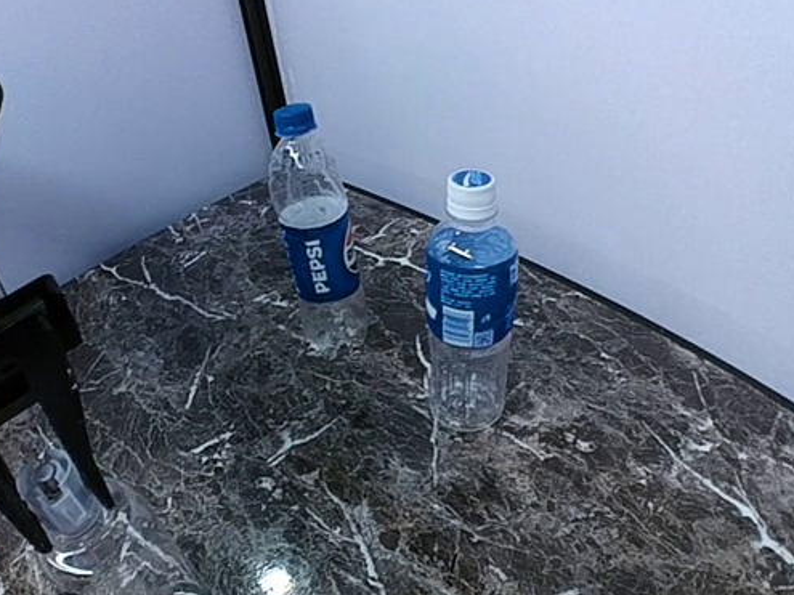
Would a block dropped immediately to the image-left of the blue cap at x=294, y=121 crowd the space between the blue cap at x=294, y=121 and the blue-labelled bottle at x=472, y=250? no
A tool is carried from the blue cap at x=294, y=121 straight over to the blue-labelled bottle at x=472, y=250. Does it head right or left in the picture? right
